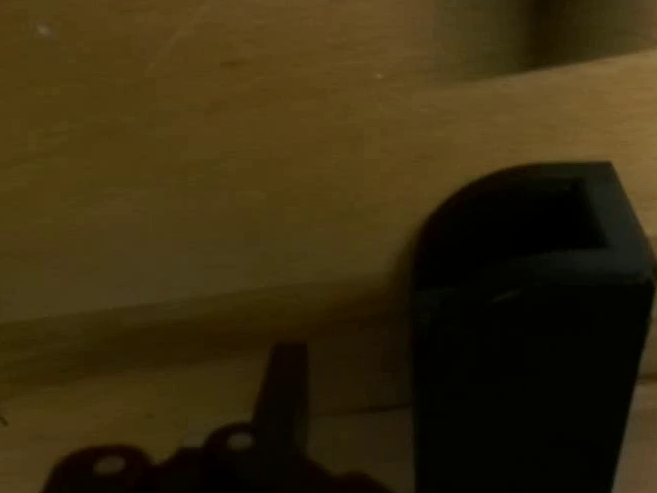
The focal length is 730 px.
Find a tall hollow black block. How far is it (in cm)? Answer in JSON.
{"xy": [535, 266], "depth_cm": 14.6}
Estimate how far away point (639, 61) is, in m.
0.15
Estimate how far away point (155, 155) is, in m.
0.17
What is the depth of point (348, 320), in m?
0.19
